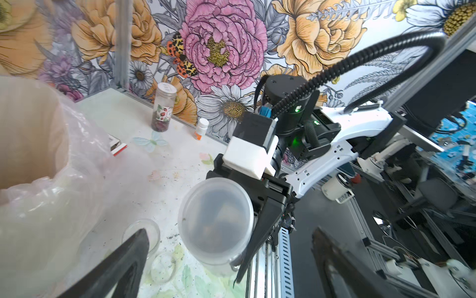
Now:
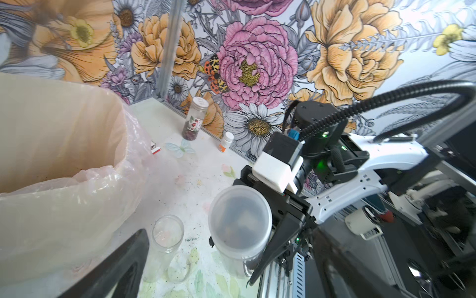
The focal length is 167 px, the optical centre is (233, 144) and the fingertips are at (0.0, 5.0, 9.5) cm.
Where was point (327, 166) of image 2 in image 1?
[302, 142]
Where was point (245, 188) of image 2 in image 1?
[219, 180]
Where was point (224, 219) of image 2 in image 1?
[200, 218]
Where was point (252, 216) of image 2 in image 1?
[231, 208]
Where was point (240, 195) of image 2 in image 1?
[215, 188]
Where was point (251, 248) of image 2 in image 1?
[233, 248]
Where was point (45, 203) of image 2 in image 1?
out of view
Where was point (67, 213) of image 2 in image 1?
out of view
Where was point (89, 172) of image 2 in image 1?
[11, 191]
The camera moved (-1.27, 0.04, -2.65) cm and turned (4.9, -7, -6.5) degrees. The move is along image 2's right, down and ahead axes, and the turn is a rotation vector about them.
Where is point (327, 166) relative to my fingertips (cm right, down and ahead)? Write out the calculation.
In image 1: (302, 142)
Lens distortion: small
With the camera's turn undone = (302, 142) rotated by (-4.9, 7, 6.5) degrees = (327, 166)
Parallax in x = 327 − 327 = 0 px, too small to triangulate
Estimated depth ≈ 27.6 cm
Right of the camera ≈ 15.7 cm
Down from the camera ≈ 3.4 cm
From the fingertips = (right, down, depth) − fingertips = (15.7, 3.4, 27.6) − (0.0, 5.0, 9.5) = (15.7, -1.6, 18.1) cm
Between the fingers? no
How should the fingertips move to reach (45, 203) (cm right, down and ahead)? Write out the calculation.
In image 1: out of view, so can't triangulate
Estimated depth ≈ 16.8 cm
Right of the camera ≈ -18.9 cm
Down from the camera ≈ 5.6 cm
From the fingertips = (right, down, depth) − fingertips = (-18.9, 5.6, 16.8) − (0.0, 5.0, 9.5) = (-18.9, 0.6, 7.3) cm
Between the fingers? no
